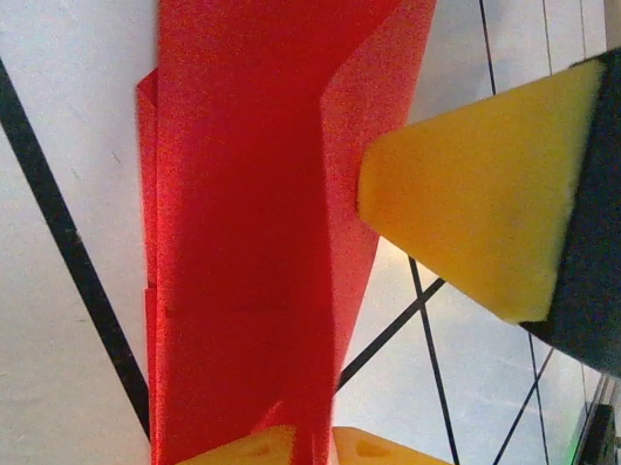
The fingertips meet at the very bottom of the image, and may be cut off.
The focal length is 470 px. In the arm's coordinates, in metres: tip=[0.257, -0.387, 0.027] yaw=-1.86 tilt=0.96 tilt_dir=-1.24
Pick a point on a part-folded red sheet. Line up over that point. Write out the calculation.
Part-folded red sheet: pixel (267, 95)
Going straight down, the gripper lands at: (266, 434)
Offset right in the image ≈ -0.005 m
Offset up in the image ≈ 0.073 m
Image right, in the arm's axes = (cos(yaw), sin(yaw)) = (cos(-1.86), sin(-1.86)) = (-0.285, -0.958)
Image up, in the arm's axes = (-sin(yaw), cos(yaw)) = (0.958, -0.285)
Move = offset right * image right + offset up * image up = -0.005 * (-0.285, -0.958) + 0.073 * (0.958, -0.285) = (0.071, -0.016) m
Goal = tip + move = (0.257, -0.387) + (0.071, -0.016) = (0.328, -0.403) m
Distance to move = sqrt(0.071^2 + (-0.016)^2) = 0.073 m
Lined up already (within 0.02 m)? 0.073 >= 0.02, so no
